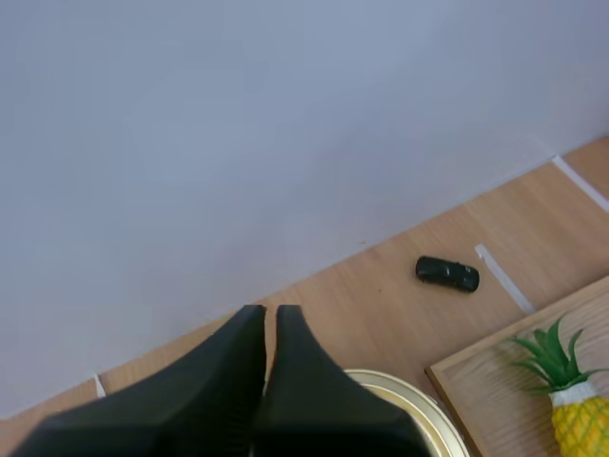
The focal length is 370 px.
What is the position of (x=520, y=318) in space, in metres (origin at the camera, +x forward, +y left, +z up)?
(0.393, -0.224, -0.098)

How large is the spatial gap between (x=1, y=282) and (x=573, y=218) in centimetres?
56.0

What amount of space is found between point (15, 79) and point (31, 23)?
2.6cm

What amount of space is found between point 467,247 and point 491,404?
173 mm

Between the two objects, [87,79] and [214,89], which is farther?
[214,89]

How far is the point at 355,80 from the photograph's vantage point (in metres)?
0.230

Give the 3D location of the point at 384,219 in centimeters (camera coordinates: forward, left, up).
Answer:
(41.3, -8.2, 0.9)

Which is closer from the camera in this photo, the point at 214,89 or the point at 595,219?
the point at 214,89

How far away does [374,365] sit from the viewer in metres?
0.387

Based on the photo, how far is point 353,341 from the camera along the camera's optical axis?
0.402 metres

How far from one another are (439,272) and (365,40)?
27.4 centimetres

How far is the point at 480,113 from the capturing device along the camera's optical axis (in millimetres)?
322

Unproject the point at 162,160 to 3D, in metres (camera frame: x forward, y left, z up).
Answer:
(0.215, 0.087, 0.039)

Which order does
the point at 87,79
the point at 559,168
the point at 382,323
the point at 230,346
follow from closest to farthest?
the point at 230,346 < the point at 87,79 < the point at 382,323 < the point at 559,168

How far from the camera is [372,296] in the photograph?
0.425 m

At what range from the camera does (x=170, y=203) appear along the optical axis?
248 millimetres

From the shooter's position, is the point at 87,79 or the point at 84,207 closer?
the point at 87,79

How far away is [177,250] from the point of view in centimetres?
29.5

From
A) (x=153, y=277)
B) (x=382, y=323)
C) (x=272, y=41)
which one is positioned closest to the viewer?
(x=272, y=41)

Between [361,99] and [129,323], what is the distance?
11.62 inches

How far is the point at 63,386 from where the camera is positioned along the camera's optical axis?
1.320ft

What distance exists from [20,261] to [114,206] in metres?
0.071

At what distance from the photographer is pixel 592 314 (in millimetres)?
378
